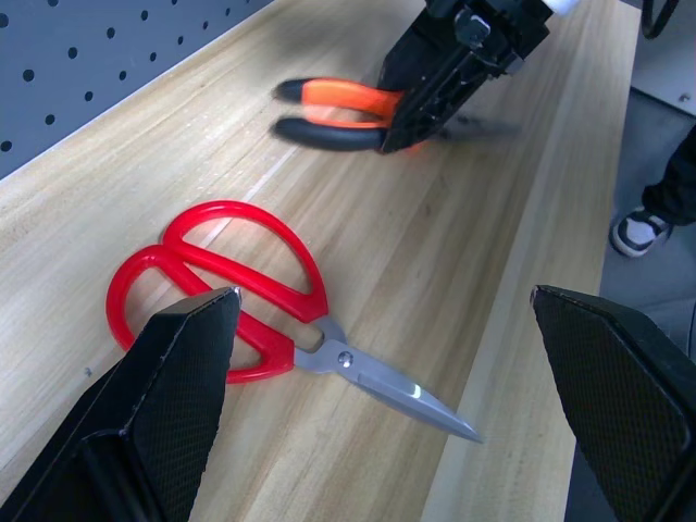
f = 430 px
Tell me the distance from the viewpoint to pixel 537,175. (Unit: cm) No need to be exact.
Answer: 28 cm
Tell me the depth offset from pixel 508,502 to pixel 440,75. (Unit: cm) No need to be exact.
Answer: 6 cm
What is the direct line distance between pixel 440,75 and pixel 407,187? (Unit: cm) No need to be exact.
Answer: 6 cm
What is the Euclidean distance between pixel 508,502 and pixel 275,173? (Unit: cm) No need to be exact.
Answer: 19 cm
How far back from the lens is pixel 45,163? (Unit: cm) No need to be exact.
Answer: 21 cm
Tell me the distance from the camera to pixel 407,187. (Unit: cm) No need to be exact.
Answer: 25 cm
Guess how far pixel 275,173 is from the lens. (Unit: cm) No need to be exact.
Answer: 24 cm
Give me the range from the camera to pixel 117,131. (Unit: cm) No need to be exact.
Answer: 23 cm
